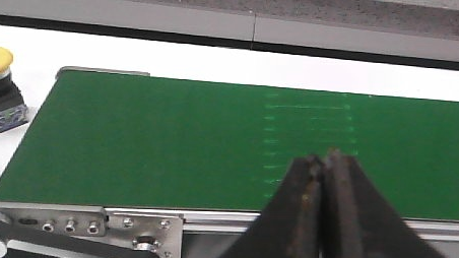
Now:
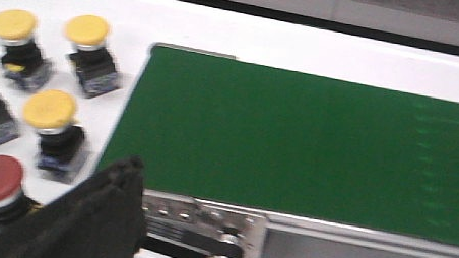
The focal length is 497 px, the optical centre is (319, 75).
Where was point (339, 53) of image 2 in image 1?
[262, 69]
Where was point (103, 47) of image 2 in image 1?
[7, 77]
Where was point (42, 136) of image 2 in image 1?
out of view
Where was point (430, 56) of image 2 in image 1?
[351, 66]
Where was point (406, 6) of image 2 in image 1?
[322, 19]
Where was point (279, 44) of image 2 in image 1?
[201, 66]
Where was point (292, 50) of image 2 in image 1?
[215, 70]
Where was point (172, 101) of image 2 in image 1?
[80, 118]
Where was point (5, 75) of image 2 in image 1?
out of view
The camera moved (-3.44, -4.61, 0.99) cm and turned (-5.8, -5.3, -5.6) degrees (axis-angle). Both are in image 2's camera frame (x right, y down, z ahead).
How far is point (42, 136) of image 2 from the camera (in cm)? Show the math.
Same point in image 1: out of view, so can't triangulate
Depth by eye ≈ 38.8 cm
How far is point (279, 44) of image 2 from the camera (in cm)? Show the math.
Same point in image 1: (201, 66)
Lens distortion: small
Corrected for the turn = (201, 66) rotated by (5.8, 5.3, 5.6) degrees = (252, 7)
Parallax in y = 7 − 44 = -37 px
Pixels from centre = 7 − 75 = -68 px
Depth = (focal length × move down − pixels from centre × move ahead) / parallax = (497 × (-4.61) − (-68) × 0.99) / (-37) = (-2291.17 − (-67.32)) / (-37) = -2223.85 / (-37) = 60.1 cm
